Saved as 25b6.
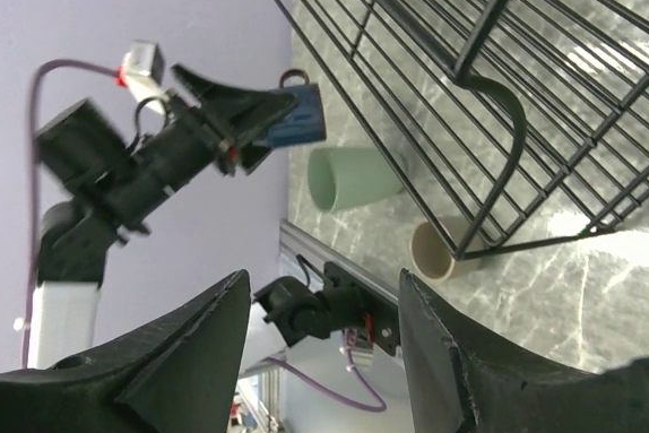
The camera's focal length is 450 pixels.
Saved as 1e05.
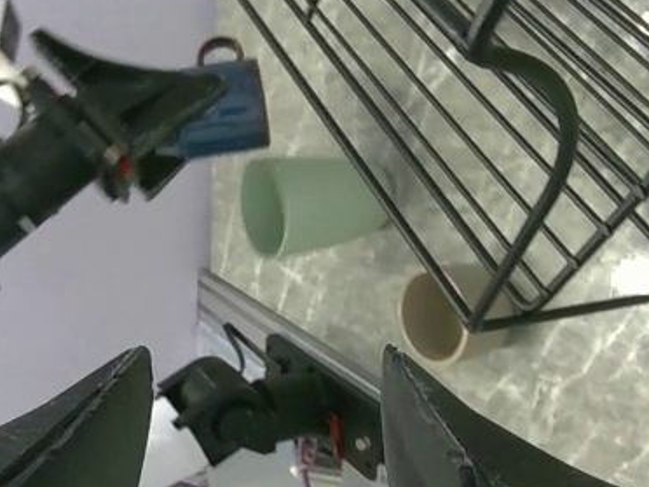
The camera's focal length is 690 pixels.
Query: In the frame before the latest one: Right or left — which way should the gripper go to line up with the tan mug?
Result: Right.
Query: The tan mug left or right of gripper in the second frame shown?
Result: Right.
